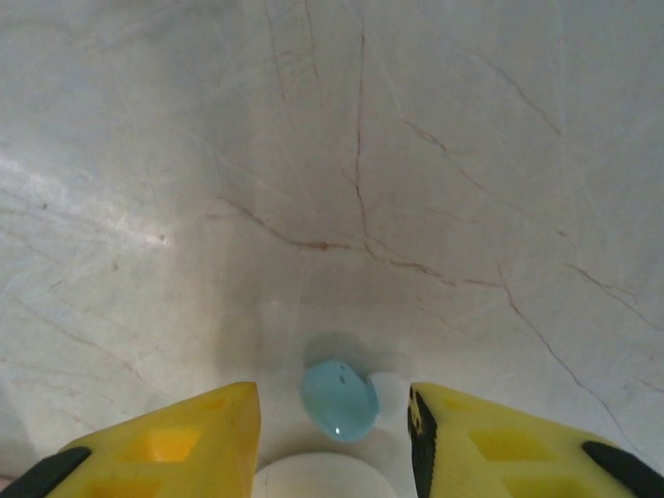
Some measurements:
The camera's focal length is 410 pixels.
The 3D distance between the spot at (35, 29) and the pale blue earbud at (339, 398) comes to 10 cm.
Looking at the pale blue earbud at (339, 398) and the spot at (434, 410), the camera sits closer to the spot at (434, 410).
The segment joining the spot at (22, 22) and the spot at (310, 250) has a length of 6 cm.
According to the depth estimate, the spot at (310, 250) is 9 cm from the camera.
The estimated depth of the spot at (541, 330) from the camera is 10 cm.
